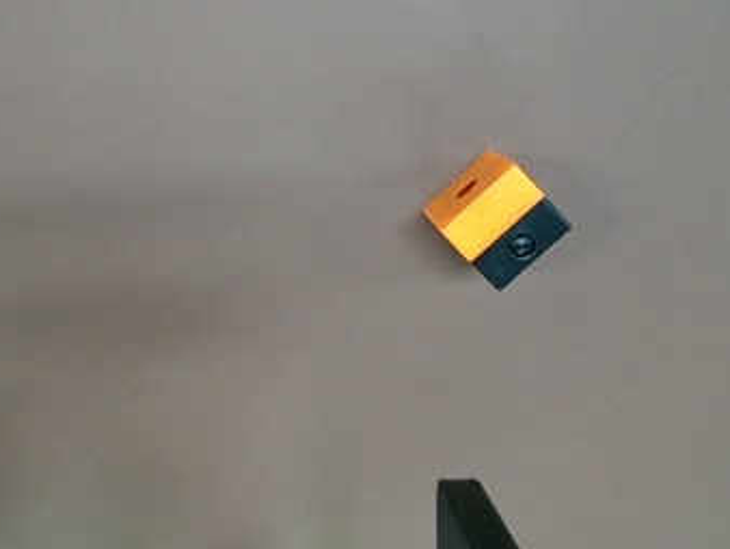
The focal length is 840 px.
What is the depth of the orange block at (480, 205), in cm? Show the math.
Actual size ≈ 7.0 cm
Endpoints: (447, 236), (520, 169)
Size in pixels = √((520 - 447)² + (236 - 169)²) = 99 px
Distance = focal length × actual size / size in pixels = 840 × 7.0 / 99 = 59.4 cm
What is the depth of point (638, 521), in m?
0.727
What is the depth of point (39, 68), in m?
0.662
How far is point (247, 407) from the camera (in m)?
0.714
